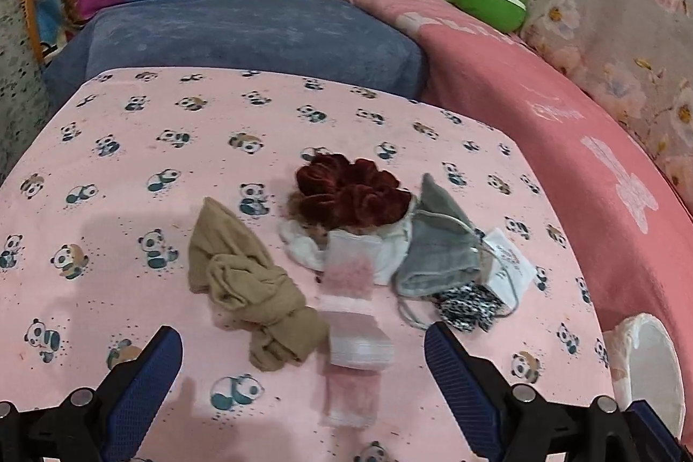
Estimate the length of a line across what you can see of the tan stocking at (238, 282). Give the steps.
True size ~ 10.8 cm
Opposite edges: (193, 228), (303, 362)
Size in pixels = sqrt((303 - 193)**2 + (362 - 228)**2) = 173 px
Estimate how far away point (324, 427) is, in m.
0.18
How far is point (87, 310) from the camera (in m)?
0.19
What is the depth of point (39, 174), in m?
0.25
